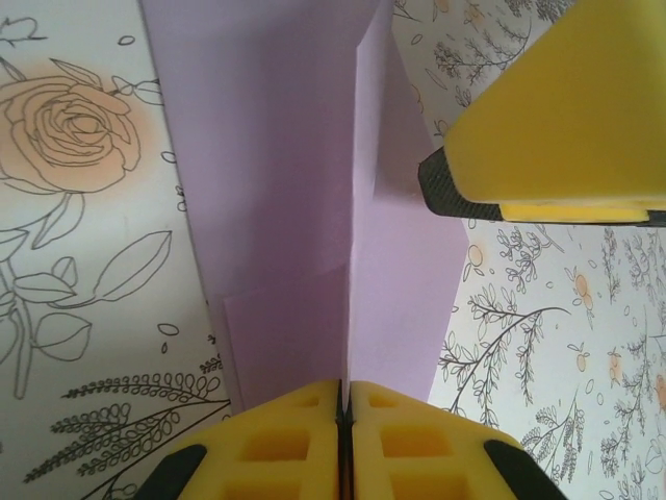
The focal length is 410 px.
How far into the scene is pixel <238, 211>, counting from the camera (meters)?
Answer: 0.105 m
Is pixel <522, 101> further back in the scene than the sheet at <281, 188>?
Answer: no
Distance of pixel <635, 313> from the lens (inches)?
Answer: 10.0 in
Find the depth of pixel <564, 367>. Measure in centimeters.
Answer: 18.6 cm
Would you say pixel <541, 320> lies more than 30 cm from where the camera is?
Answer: no
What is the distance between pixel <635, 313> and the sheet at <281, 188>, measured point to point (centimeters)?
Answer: 25.4 cm
